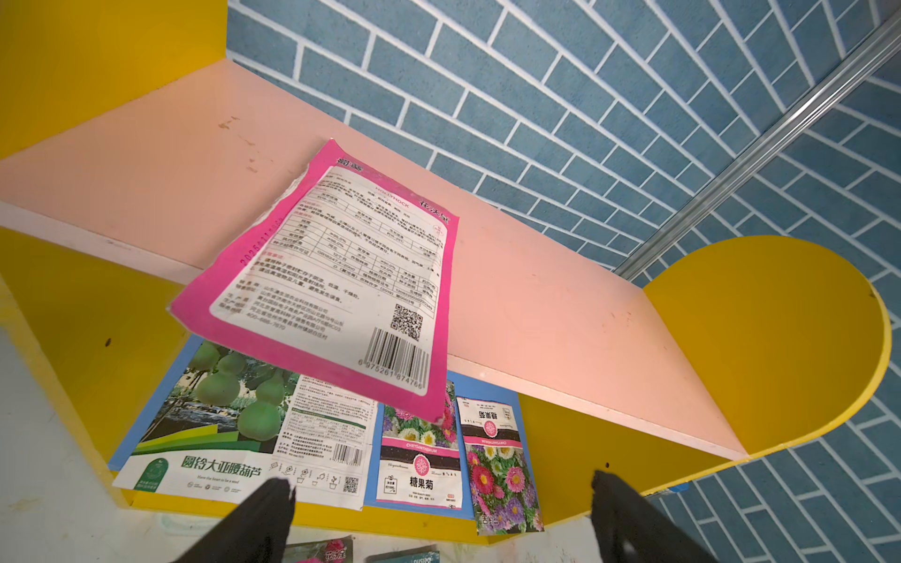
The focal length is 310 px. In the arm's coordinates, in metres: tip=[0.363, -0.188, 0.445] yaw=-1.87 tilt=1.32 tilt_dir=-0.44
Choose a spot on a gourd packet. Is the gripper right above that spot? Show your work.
Gourd packet: pixel (233, 414)
Spot straight below the gripper: (404, 505)
Offset right in the picture ≈ -0.090 m
Offset up in the picture ≈ 0.131 m
Picture right, in the arm's axes = (cos(yaw), sin(yaw)) = (cos(-1.87), sin(-1.87)) = (-0.295, -0.956)
Picture up, in the arm's axes = (-sin(yaw), cos(yaw)) = (0.956, -0.295)
Move = offset right * picture right + offset up * picture up = -0.090 * (-0.295, -0.956) + 0.131 * (0.956, -0.295) = (0.152, 0.047) m
Target = tip + move = (0.363, -0.188) + (0.152, 0.047) = (0.515, -0.141) m
Distance to move = sqrt(0.152^2 + 0.047^2) = 0.159 m
Lined up (within 0.02 m)? 0.159 >= 0.02, so no
